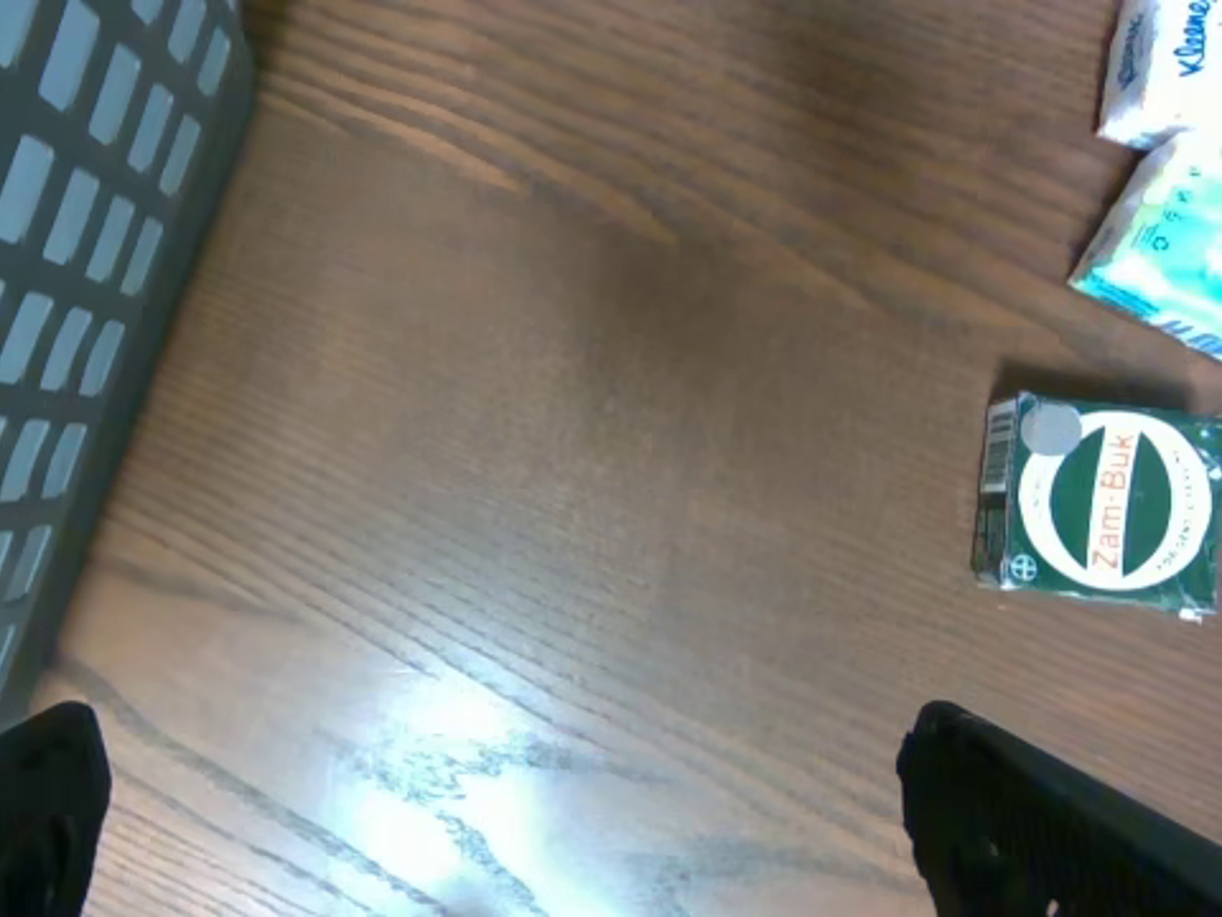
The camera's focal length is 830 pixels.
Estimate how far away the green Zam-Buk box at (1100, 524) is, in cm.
26.2
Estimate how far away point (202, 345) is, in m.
0.324
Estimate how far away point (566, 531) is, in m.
0.302
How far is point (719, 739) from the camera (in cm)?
29.1
